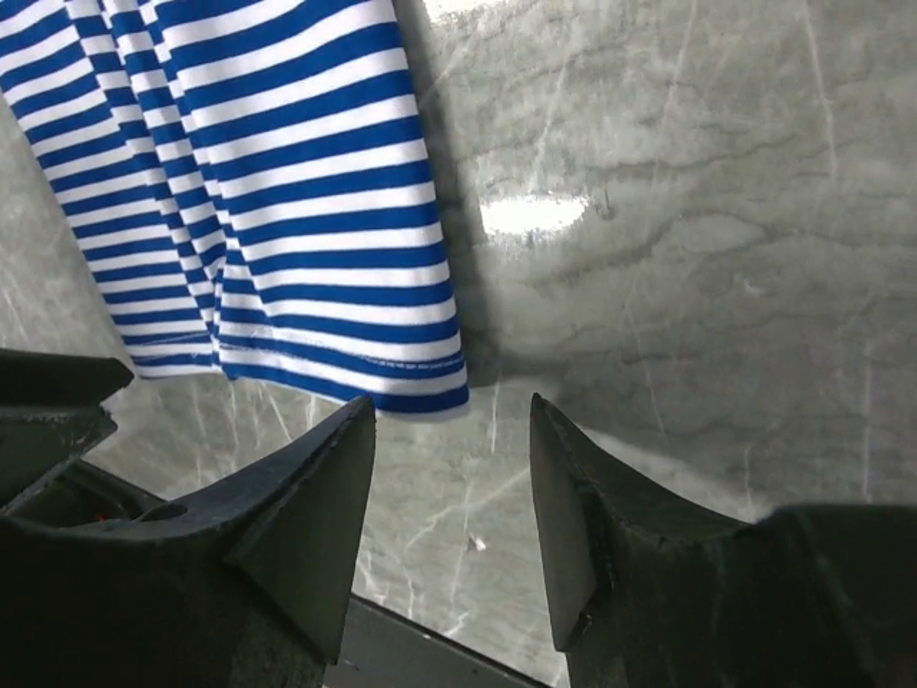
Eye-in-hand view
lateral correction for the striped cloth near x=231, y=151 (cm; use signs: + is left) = +6.1
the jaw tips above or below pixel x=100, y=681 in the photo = above
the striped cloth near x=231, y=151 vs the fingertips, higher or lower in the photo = higher
